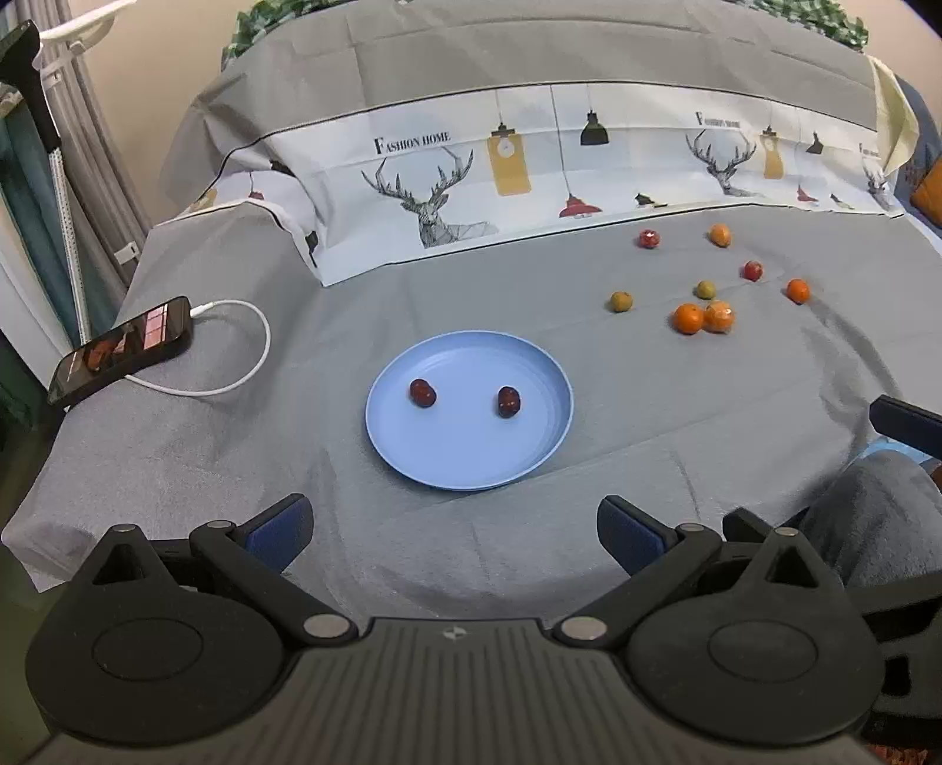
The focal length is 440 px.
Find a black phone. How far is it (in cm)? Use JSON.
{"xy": [121, 351], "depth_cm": 29.7}
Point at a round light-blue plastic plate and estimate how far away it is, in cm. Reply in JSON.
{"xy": [471, 465], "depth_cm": 39.3}
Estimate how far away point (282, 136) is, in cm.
57.8
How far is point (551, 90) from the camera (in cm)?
60.9
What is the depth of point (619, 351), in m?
0.473
